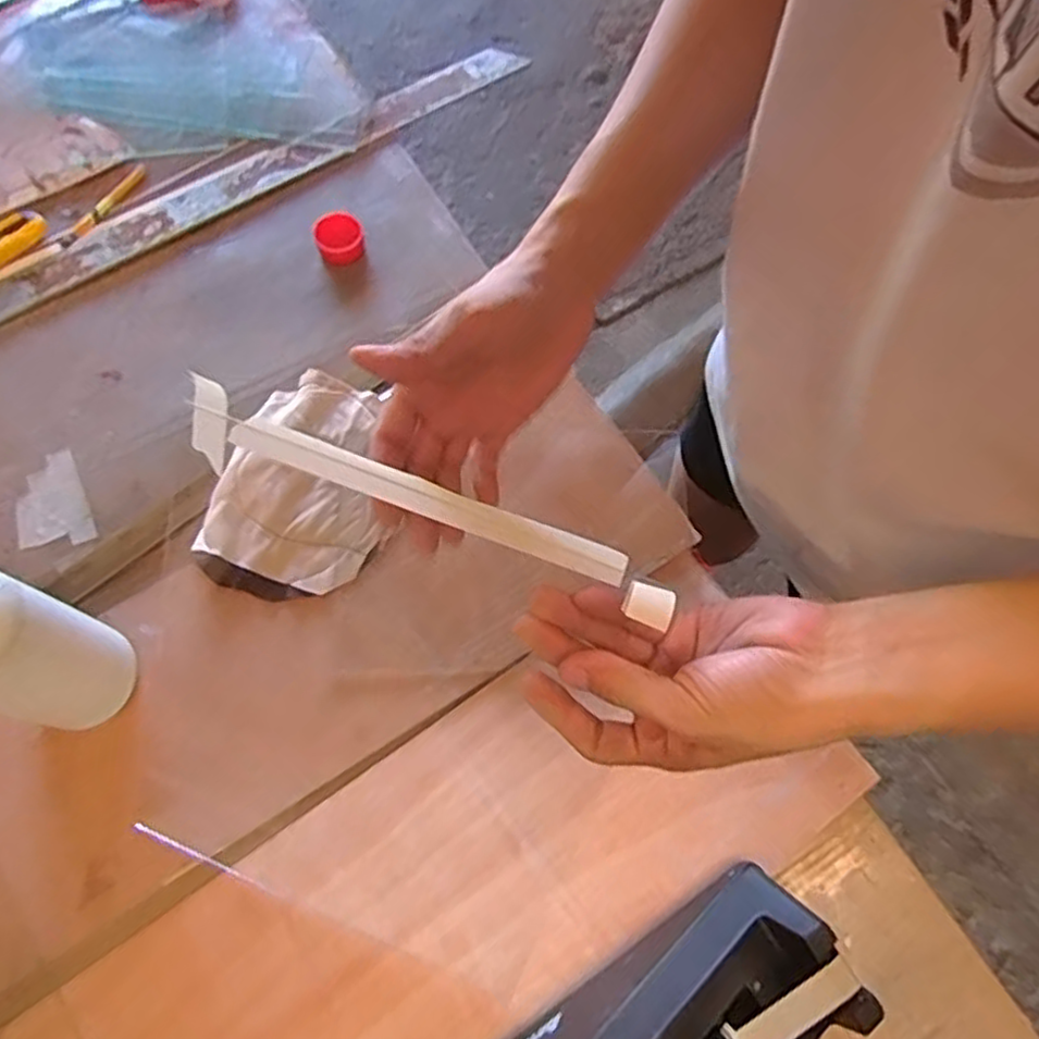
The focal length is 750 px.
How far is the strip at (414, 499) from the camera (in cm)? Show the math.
Edge pixels: (193, 418), (671, 619)
Physical size ≈ 23.6 cm
Size in the image = √((671 - 193)² + (619 - 418)²) = 519 px
Distance = focal length × physical size / size in the image = 750 × 23.6 / 519 = 34.1 cm
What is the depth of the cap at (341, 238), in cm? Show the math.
Edge pixels: (338, 210), (338, 266)
Physical size ≈ 4.8 cm
Size in the image = 266 - 210 = 56 px
Distance = focal length × physical size / size in the image = 750 × 4.8 / 56 = 64.3 cm
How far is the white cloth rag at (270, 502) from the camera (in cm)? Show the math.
Edge pixels: (308, 369), (307, 595)
Physical size ≈ 16.6 cm
Size in the image = √((308 - 307)² + (595 - 369)²) = 226 px
Distance = focal length × physical size / size in the image = 750 × 16.6 / 226 = 55.1 cm
